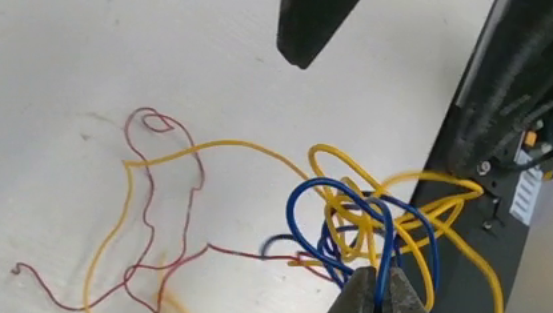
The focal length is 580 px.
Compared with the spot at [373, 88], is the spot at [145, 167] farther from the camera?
No.
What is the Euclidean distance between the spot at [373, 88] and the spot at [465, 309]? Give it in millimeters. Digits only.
209
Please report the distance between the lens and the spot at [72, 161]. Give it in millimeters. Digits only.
388
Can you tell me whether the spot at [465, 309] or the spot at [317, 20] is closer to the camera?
spot at [317, 20]
